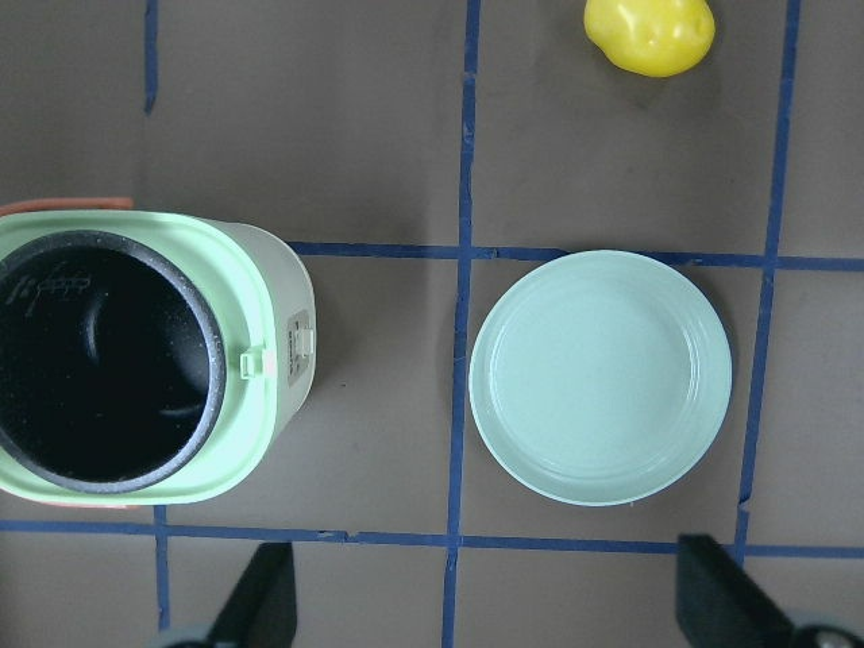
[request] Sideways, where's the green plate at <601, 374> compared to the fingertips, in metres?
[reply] right by 0.119
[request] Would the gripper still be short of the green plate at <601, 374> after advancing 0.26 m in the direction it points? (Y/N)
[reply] Y
